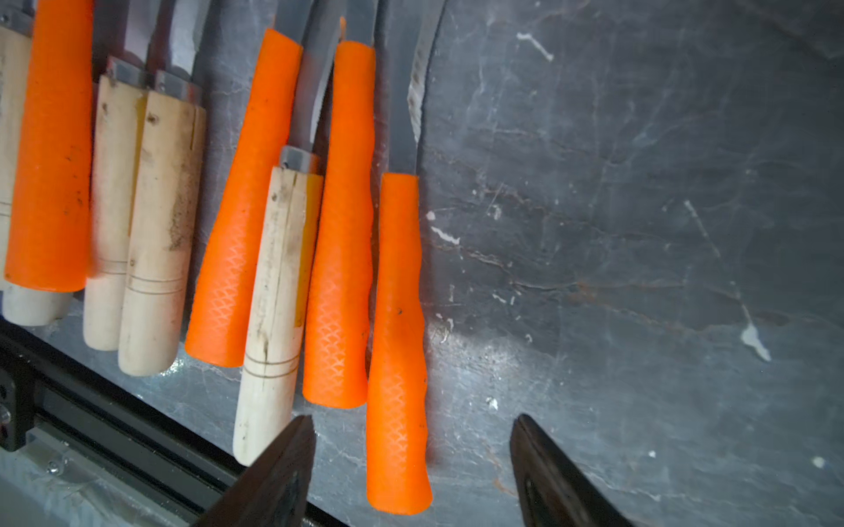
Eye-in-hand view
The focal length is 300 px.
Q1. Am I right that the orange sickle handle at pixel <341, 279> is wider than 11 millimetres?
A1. Yes

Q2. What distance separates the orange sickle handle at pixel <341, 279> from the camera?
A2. 12.7 centimetres

